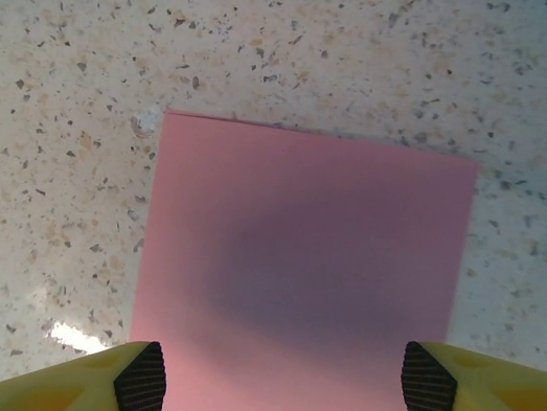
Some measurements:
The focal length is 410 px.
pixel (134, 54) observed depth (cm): 12.4
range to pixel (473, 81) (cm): 12.1
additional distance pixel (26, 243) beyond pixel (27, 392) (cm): 5.8
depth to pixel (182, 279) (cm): 12.5
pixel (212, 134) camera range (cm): 12.4
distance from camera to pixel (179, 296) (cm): 12.5
